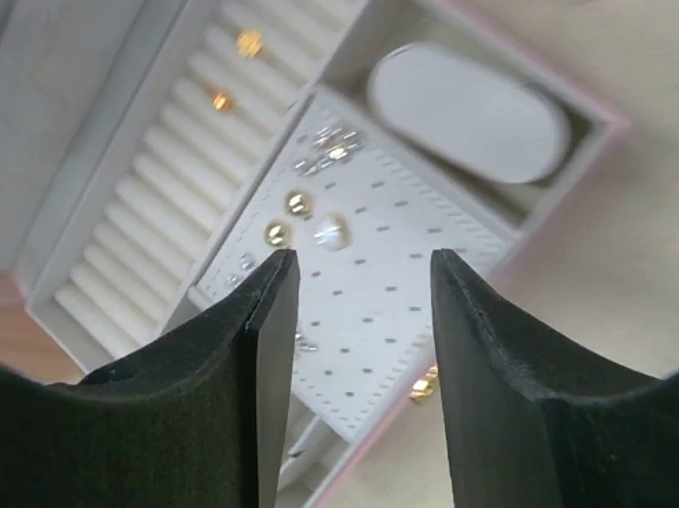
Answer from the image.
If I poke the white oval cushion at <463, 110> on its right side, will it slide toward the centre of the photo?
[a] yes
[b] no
a
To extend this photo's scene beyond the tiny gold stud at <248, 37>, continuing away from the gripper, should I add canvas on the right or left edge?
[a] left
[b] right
a
